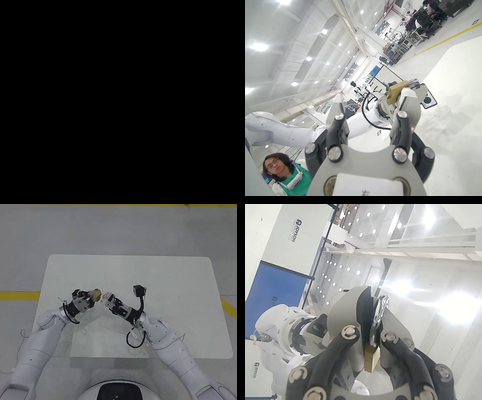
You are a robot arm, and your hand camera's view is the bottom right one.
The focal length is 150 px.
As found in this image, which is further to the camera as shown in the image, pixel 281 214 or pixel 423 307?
pixel 423 307

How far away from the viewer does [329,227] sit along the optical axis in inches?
114.65

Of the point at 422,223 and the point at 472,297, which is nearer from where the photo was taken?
the point at 472,297

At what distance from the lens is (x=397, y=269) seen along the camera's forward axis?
5717 millimetres

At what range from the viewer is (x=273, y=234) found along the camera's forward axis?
268.1 centimetres

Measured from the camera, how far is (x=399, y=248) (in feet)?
17.41

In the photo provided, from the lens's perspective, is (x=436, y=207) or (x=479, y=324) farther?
(x=436, y=207)

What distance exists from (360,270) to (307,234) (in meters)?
4.39

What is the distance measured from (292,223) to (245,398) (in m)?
4.06

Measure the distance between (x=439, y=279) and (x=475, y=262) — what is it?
100.8 cm

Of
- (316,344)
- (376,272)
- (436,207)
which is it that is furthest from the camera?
(376,272)

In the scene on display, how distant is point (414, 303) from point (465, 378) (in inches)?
97.68

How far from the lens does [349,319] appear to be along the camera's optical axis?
122mm

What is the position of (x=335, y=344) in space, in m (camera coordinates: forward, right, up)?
(0.095, -0.018, -0.027)

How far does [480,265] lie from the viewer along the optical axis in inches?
140.57

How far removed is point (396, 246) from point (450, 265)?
228.4 cm

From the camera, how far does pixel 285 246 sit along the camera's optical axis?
278.9 centimetres

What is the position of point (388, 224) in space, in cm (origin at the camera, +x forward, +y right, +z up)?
(556.9, 97.5, 297.3)

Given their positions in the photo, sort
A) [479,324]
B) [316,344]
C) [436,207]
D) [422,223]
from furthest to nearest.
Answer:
[422,223] > [436,207] > [479,324] > [316,344]

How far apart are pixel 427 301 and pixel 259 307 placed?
4309 mm

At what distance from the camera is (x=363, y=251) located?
21.897 feet

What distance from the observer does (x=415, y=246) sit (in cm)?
519.7

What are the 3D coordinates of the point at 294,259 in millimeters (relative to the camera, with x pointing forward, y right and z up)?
(2904, -1324, 806)
